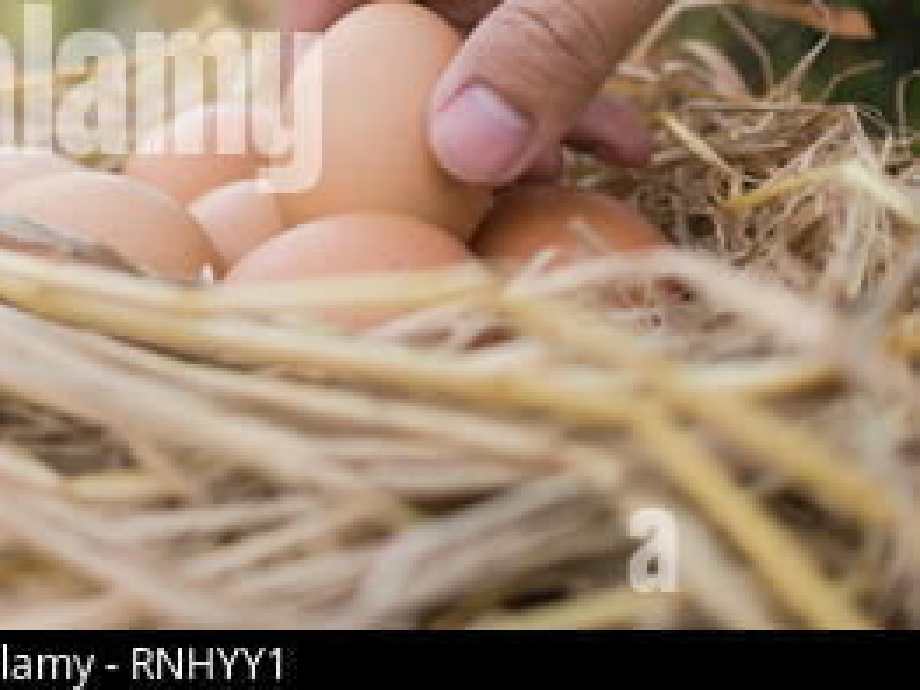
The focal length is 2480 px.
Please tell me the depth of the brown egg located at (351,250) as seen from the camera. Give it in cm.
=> 54.3 cm.
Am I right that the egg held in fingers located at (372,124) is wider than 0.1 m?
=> No.
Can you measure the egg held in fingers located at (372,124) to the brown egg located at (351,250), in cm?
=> 5.3 cm.
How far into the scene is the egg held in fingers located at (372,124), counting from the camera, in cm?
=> 58.7 cm.
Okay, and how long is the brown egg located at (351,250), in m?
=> 0.051 m.
